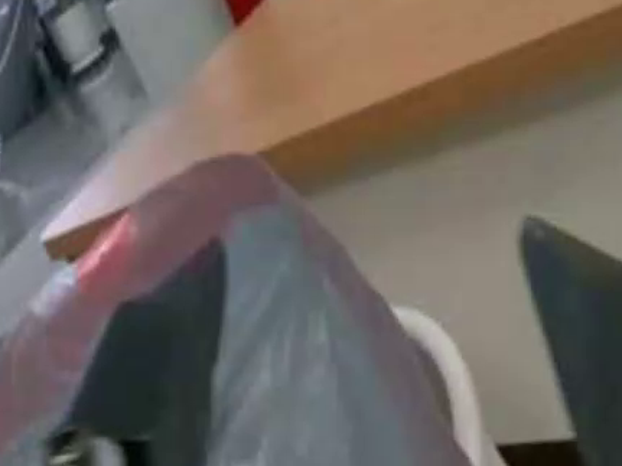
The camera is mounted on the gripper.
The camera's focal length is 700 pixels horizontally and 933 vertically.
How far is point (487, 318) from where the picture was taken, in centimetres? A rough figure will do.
36 centimetres
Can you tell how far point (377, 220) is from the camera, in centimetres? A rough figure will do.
35 centimetres
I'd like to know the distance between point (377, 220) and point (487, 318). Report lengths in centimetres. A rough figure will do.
7 centimetres
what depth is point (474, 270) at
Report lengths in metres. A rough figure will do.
0.35 metres
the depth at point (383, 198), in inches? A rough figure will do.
14 inches
